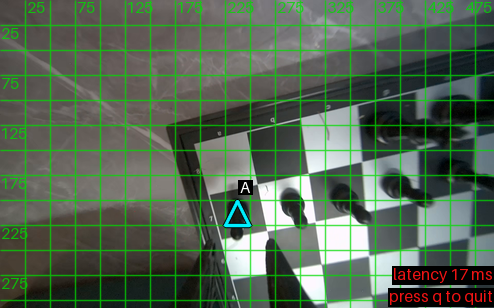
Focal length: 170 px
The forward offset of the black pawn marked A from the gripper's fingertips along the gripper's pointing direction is 0.03 m.
